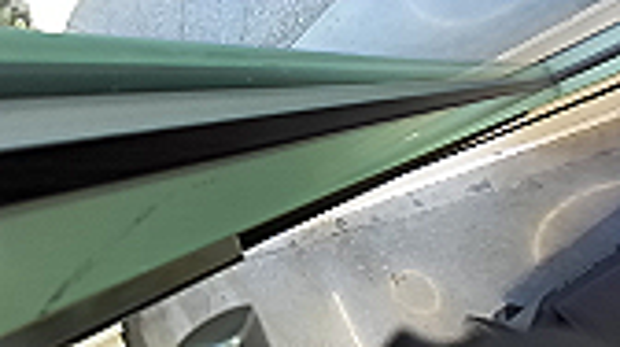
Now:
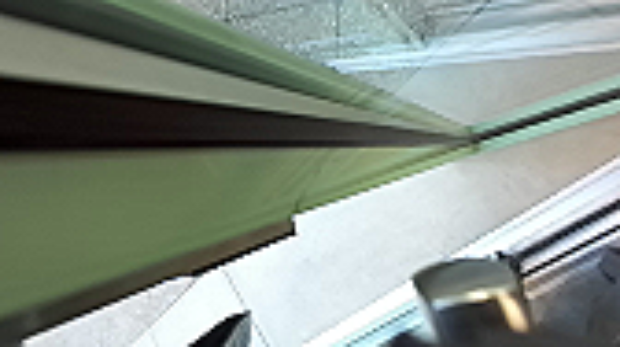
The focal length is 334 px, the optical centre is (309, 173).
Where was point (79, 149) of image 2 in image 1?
on the gripper
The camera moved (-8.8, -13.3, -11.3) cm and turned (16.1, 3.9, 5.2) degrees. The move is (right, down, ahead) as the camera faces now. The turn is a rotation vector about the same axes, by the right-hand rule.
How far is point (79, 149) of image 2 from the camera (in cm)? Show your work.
Match in image 1: it moves with the camera, so can't triangulate
Estimated depth ≈ 10.7 cm
